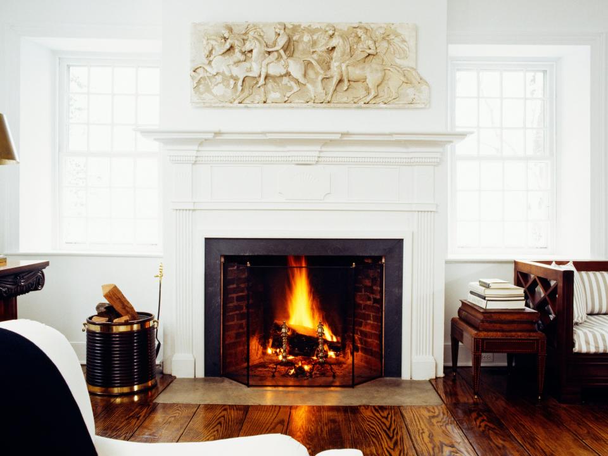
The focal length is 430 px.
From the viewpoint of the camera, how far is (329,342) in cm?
329

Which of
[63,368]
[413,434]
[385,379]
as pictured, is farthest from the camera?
[385,379]

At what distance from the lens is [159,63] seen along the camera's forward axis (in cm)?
382

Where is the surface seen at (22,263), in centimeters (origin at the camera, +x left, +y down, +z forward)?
(173, 22, 263)

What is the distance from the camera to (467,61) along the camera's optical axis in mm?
3846

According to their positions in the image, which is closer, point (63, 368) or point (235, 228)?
point (63, 368)

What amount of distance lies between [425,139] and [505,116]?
1.35m

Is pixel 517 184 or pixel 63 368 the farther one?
pixel 517 184

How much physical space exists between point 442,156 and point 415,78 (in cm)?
61

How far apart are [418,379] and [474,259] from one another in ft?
3.61

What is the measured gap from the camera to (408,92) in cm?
319

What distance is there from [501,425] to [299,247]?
5.57 ft

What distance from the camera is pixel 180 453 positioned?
1.13 m

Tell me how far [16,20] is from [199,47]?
64.2 inches

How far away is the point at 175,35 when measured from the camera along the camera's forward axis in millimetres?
3203

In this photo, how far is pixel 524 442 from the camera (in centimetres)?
223

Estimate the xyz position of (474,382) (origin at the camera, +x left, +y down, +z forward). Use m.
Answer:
(-1.11, 1.00, 2.77)

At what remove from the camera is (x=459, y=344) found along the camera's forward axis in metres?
3.54

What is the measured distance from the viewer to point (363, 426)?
2387 millimetres

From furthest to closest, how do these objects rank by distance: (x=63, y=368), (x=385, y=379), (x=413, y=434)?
1. (x=385, y=379)
2. (x=413, y=434)
3. (x=63, y=368)

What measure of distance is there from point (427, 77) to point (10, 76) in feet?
11.0

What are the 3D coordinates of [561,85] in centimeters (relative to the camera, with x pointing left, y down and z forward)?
(-232, -128, 386)

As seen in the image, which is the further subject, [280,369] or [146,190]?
[146,190]
